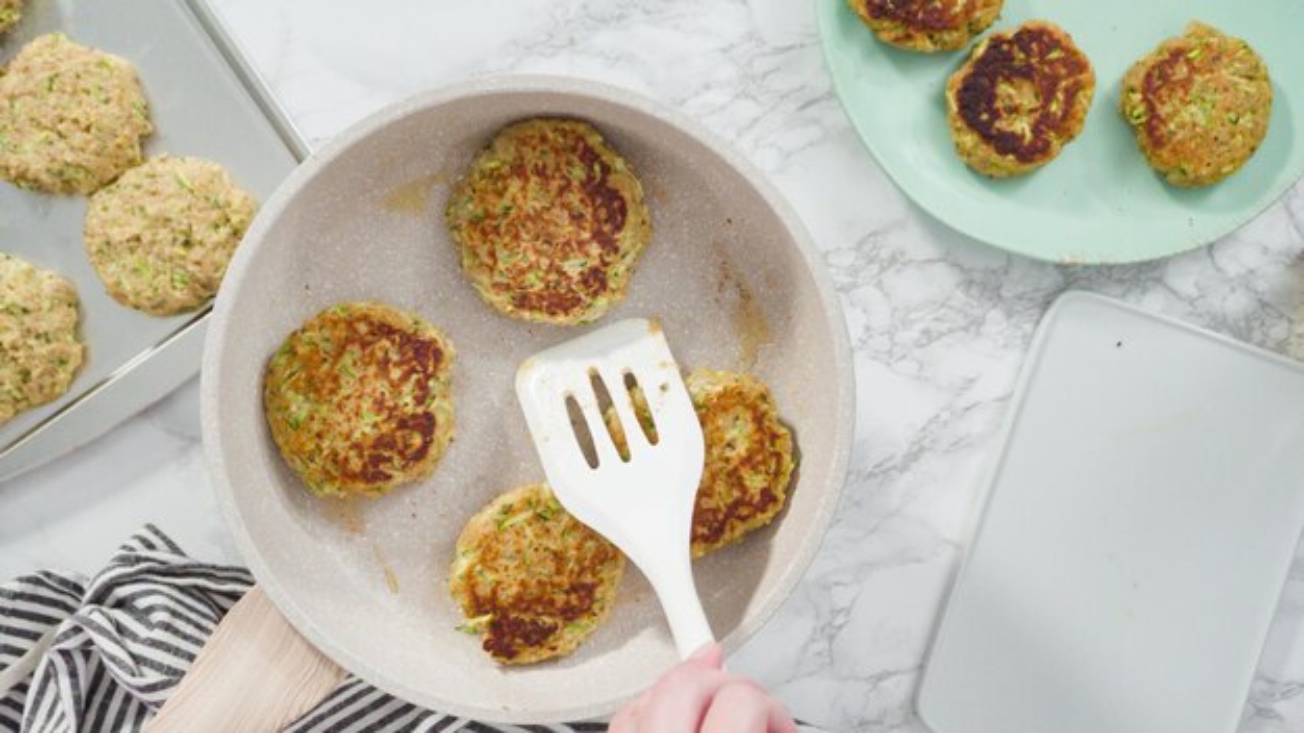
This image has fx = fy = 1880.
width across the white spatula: 6.6 cm.
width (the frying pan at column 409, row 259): 27.6 cm.
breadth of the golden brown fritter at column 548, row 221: 8.1 cm.
